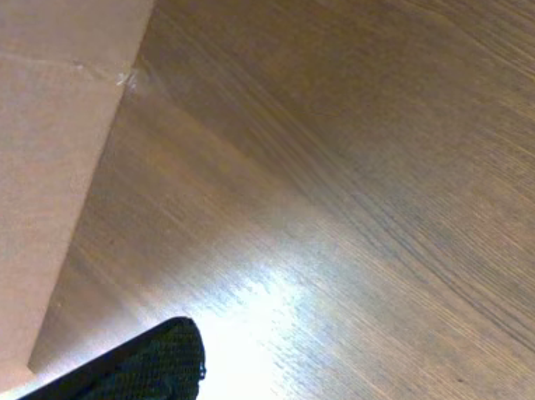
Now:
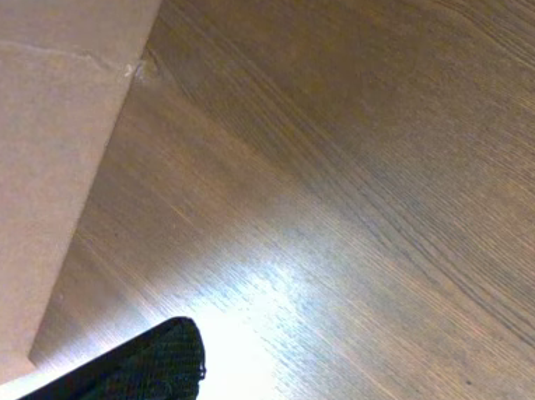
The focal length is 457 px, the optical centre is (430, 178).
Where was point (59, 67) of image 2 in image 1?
[52, 77]
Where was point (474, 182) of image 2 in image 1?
[460, 181]
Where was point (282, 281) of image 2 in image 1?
[275, 284]
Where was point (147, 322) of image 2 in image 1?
[145, 327]
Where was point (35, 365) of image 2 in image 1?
[34, 373]
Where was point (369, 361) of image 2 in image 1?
[361, 361]
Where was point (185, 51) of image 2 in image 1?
[176, 58]
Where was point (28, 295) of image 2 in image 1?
[27, 304]
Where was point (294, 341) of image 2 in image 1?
[289, 344]
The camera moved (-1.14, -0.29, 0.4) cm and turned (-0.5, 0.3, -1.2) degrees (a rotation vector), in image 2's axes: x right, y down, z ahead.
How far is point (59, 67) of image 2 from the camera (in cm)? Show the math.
In image 1: (52, 77)
Lens distortion: too large to triangulate
Depth by eye ≈ 37.8 cm
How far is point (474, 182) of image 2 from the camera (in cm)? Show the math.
In image 1: (460, 181)
Lens distortion: small
With the camera's turn undone = (460, 181) rotated by (0.5, -0.3, 1.2) degrees = (458, 178)
Parallax in x = 458 - 474 = -16 px
Pixels from centre = 458 - 430 = 28 px
Depth = (focal length * move right - pixels from centre * move ahead) / parallax = (457 * (-1.14) - 28 * 0.4) / (-16) = (-520.98 - 11.2) / (-16) = -532.18 / (-16) = 33.3 cm
